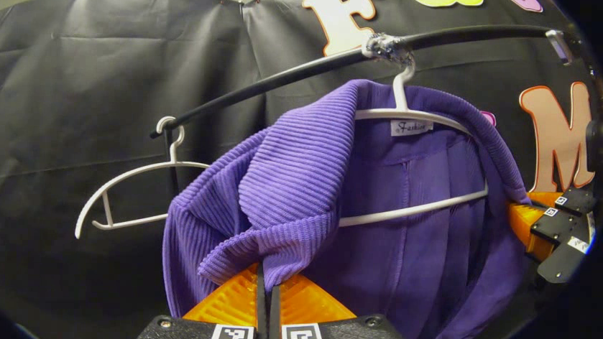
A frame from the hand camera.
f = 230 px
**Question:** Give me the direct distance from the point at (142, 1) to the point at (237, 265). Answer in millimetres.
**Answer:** roughly 845 mm

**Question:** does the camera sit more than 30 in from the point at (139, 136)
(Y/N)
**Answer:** N

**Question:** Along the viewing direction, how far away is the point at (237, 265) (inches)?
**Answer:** roughly 4.7 in

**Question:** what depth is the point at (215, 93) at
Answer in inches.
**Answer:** roughly 22.6 in

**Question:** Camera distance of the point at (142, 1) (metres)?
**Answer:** roughly 0.395 m

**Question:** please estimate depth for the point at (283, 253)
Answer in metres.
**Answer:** roughly 0.116 m

